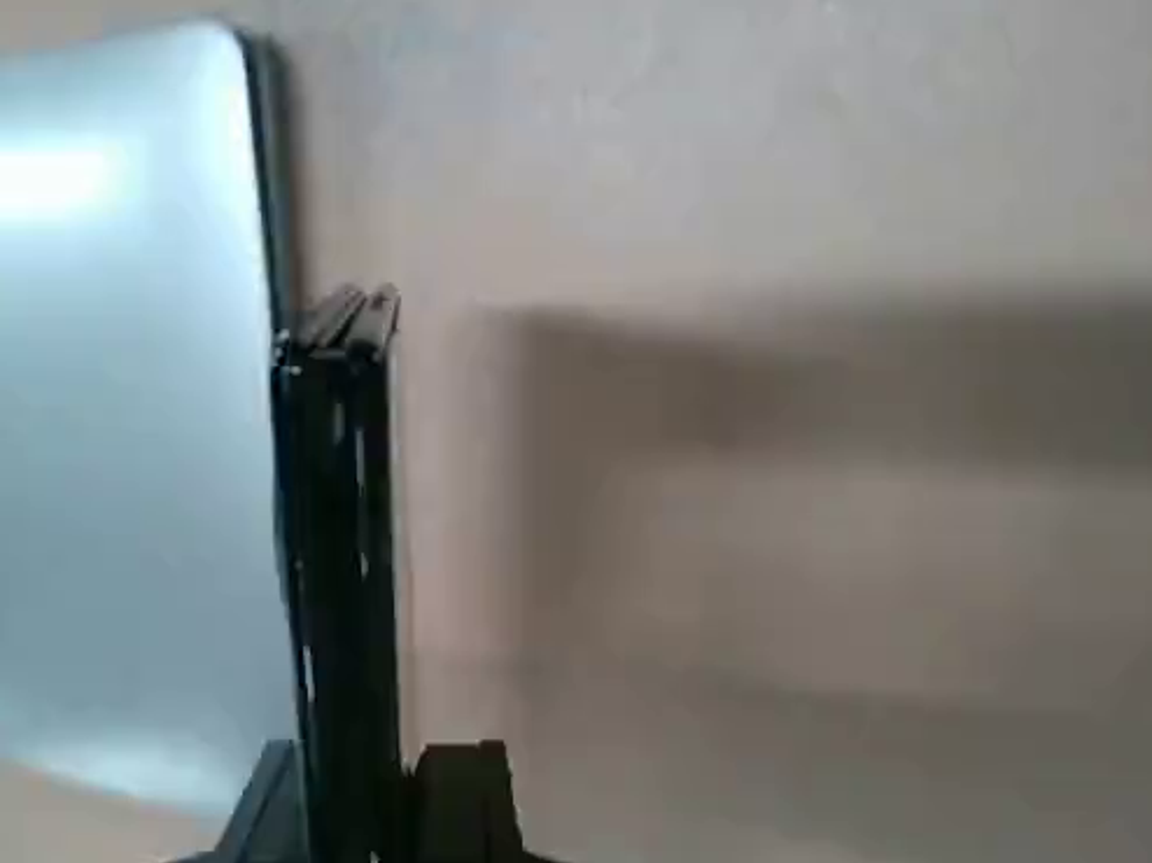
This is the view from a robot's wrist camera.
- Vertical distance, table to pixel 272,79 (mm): 0
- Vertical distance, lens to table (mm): 185
